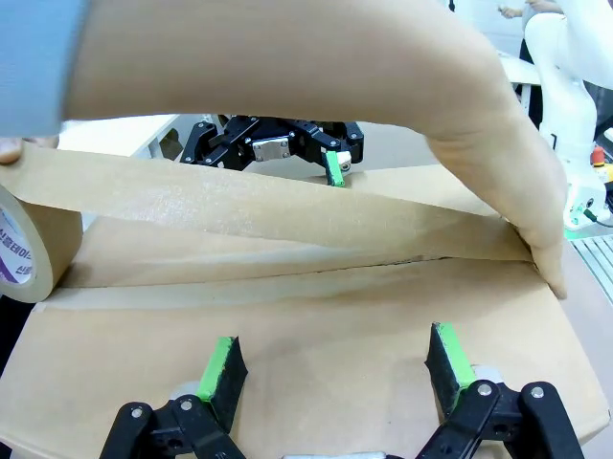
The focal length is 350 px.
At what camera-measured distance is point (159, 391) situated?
0.462 feet

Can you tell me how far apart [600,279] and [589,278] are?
259mm

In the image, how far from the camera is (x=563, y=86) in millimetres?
447

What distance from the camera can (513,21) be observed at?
2405 mm

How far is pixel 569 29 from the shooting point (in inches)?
14.95

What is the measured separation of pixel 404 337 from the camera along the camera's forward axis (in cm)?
15.2

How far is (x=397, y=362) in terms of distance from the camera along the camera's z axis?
0.467ft

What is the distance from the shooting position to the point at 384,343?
0.496ft

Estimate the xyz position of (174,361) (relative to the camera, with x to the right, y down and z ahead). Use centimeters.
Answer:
(-6.4, 6.2, 15.4)

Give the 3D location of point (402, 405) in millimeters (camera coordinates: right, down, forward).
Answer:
(39, 69, 125)

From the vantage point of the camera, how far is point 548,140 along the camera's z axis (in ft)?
1.648

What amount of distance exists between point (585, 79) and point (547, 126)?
0.398 feet

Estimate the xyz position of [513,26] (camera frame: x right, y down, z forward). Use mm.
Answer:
(1950, -1967, 2435)

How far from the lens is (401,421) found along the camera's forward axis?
0.393 feet
